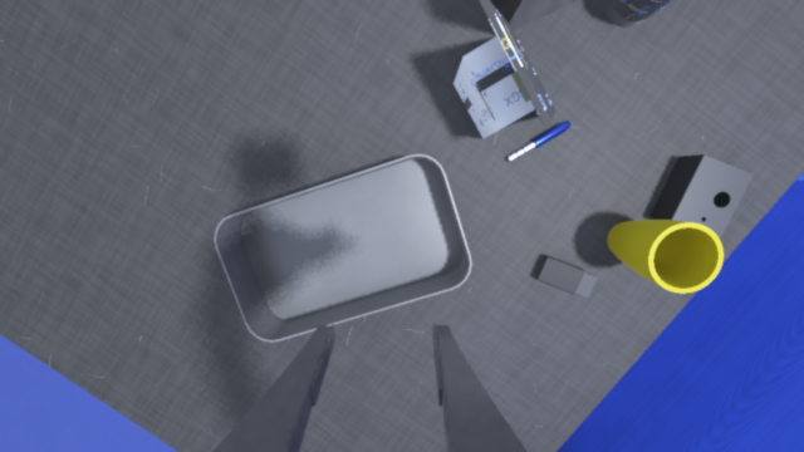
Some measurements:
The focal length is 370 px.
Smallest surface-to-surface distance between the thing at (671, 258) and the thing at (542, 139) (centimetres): 11
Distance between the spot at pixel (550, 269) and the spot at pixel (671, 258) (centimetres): 11
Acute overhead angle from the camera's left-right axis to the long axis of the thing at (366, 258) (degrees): 18
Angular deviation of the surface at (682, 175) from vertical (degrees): 0
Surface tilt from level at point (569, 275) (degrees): 0
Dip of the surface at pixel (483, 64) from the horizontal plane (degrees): 0
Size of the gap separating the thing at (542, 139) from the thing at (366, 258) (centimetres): 7
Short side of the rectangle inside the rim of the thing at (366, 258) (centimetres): 13
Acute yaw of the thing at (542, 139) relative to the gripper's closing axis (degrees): 30
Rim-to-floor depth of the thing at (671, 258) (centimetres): 8
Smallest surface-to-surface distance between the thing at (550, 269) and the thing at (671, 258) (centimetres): 3
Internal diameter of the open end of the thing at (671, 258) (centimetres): 5
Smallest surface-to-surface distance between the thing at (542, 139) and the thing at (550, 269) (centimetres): 10
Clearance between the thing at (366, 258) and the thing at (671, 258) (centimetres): 14
